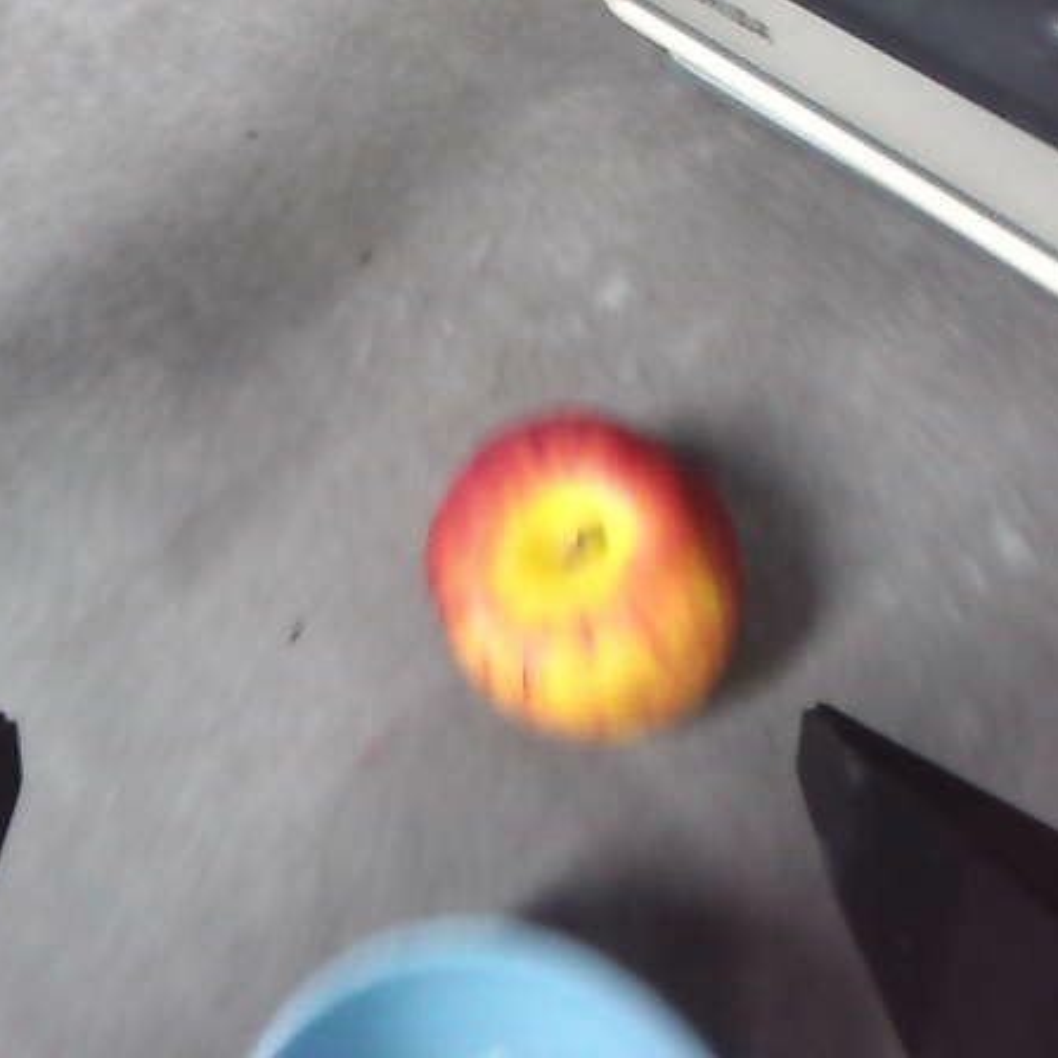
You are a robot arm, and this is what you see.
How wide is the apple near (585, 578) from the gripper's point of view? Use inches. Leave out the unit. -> 2.8
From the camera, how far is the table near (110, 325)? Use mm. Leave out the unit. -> 378
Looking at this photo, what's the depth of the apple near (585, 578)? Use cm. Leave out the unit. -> 22.9
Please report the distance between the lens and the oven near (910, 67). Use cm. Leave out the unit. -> 23.5
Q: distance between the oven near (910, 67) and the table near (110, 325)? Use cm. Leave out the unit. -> 26.1
